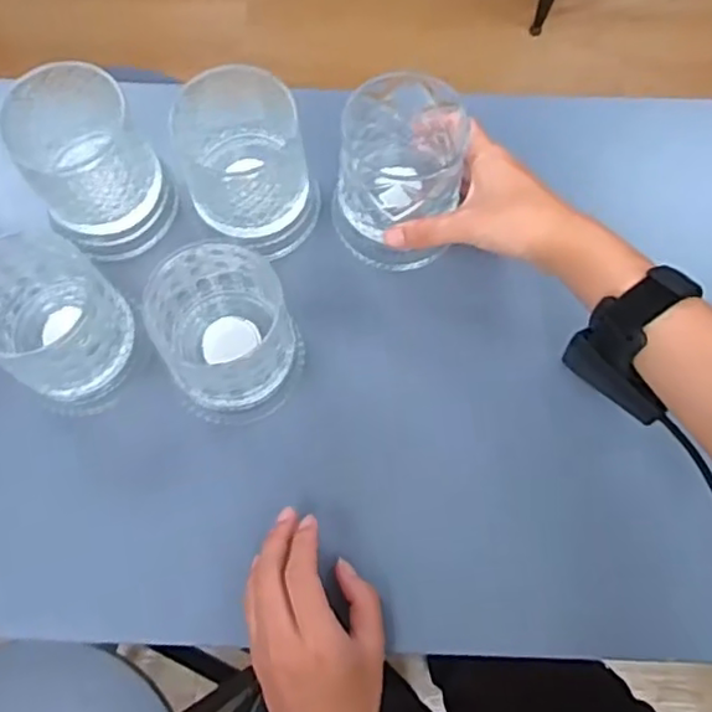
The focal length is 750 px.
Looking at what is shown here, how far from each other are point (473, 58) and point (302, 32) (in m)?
0.451

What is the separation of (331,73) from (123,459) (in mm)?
1704

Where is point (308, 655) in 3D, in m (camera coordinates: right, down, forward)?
(-0.025, 0.158, 0.396)

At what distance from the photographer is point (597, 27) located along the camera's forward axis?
1.754 m

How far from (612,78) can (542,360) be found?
1.545 meters

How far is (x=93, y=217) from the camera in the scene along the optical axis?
1.564 feet

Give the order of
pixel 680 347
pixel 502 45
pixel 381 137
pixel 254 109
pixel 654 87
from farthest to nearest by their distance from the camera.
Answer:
1. pixel 502 45
2. pixel 654 87
3. pixel 381 137
4. pixel 254 109
5. pixel 680 347

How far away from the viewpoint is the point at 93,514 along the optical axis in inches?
18.88

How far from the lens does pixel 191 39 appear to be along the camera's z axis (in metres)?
1.868

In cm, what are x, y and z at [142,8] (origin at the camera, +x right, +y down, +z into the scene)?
(-51.7, -84.0, 180.9)

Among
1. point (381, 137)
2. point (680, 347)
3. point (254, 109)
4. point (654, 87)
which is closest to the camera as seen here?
point (680, 347)

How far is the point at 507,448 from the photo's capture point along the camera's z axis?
0.472 metres

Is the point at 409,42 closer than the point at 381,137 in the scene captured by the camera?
No

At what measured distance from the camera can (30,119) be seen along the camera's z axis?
0.447m

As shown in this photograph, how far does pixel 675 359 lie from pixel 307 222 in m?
0.255

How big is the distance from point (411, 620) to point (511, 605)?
0.061 meters

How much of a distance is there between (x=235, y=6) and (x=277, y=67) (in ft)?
0.568

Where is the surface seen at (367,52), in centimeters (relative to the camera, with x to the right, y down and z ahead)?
(3.1, -79.9, 197.4)

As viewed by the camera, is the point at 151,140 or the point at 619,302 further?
the point at 151,140

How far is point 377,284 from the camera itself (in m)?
0.513

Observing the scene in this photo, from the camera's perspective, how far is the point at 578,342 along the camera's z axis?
0.458 m

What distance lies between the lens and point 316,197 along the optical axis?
1.699ft

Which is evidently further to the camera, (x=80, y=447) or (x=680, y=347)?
(x=80, y=447)
